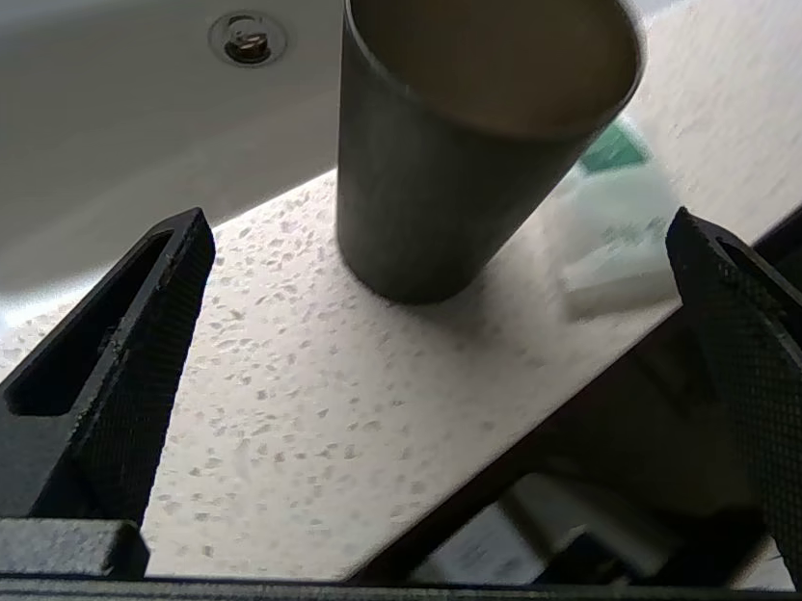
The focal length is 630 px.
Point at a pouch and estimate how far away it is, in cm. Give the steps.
Pixel: (622, 225)
Opposite edges: (544, 230), (681, 205)
Apparent span = √((681 − 544)² + (230 − 205)²) = 139 px
Real span ≈ 5.7 cm
Distance = focal length × real span ÷ apparent span = 630 × 5.7 ÷ 139 = 25.8 cm
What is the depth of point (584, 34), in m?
0.174
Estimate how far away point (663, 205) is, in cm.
25.2
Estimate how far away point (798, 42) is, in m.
0.348
